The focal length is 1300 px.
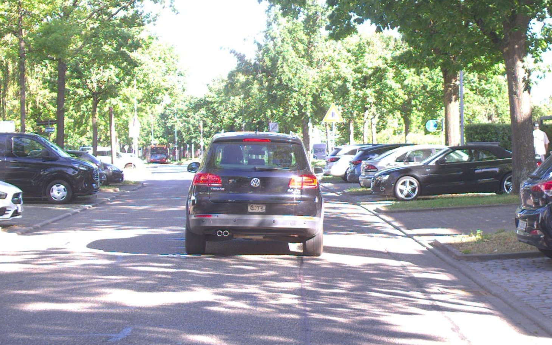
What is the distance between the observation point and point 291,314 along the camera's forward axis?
37.6 ft

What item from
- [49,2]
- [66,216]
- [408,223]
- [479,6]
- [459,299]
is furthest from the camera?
[49,2]

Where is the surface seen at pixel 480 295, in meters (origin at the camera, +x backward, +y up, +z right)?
(-13.50, -1.28, 2.13)

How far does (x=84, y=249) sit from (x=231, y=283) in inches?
207

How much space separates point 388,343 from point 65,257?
827 centimetres

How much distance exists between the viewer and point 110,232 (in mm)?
22139

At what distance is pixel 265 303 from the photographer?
1214 centimetres

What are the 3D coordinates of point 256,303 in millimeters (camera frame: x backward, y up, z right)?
(-12186, -1217, -180)

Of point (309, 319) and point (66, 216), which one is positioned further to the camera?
point (66, 216)

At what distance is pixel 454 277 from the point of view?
15023mm

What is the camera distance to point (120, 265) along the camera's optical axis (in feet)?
52.2

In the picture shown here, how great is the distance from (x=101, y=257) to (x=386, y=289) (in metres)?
4.97

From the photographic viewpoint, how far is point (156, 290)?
1301 cm

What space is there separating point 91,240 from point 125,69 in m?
33.8

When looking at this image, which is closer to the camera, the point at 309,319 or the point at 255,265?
the point at 309,319

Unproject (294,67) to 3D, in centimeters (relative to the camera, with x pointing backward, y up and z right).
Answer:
(-7864, 633, 113)

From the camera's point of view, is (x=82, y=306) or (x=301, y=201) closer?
(x=82, y=306)

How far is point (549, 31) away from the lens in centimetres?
3045

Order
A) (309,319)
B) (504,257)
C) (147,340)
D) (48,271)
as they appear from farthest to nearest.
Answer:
(504,257), (48,271), (309,319), (147,340)

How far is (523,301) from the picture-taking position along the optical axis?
12.9 m

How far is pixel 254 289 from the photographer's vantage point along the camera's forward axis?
1327 cm

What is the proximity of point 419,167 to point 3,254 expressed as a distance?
16.8 meters

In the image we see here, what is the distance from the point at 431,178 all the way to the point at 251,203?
17865 millimetres
